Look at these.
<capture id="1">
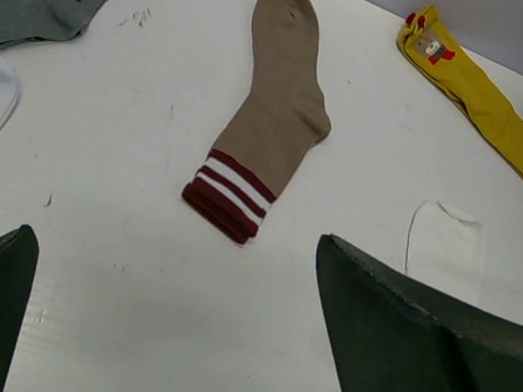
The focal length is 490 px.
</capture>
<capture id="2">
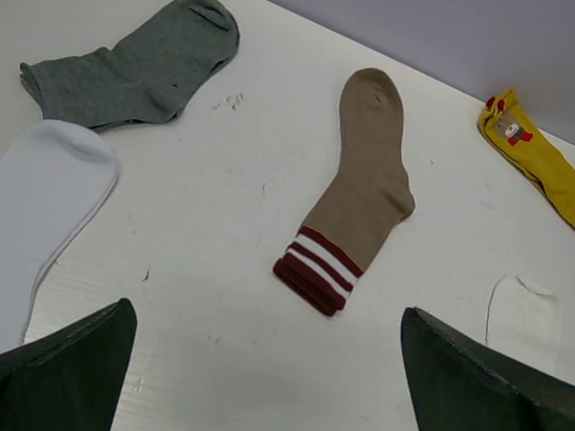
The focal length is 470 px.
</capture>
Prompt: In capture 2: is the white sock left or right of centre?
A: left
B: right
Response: B

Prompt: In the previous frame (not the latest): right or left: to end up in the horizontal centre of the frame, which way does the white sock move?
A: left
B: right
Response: A

